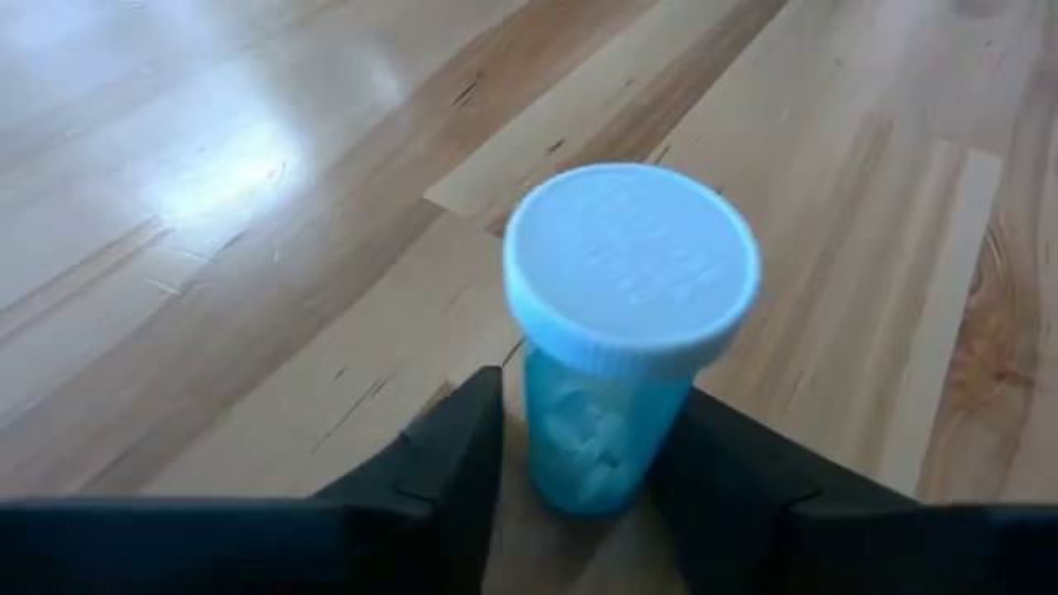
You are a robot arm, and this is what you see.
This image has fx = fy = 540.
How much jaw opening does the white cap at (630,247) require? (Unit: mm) approx. 26 millimetres
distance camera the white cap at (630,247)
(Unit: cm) approx. 5.7 centimetres
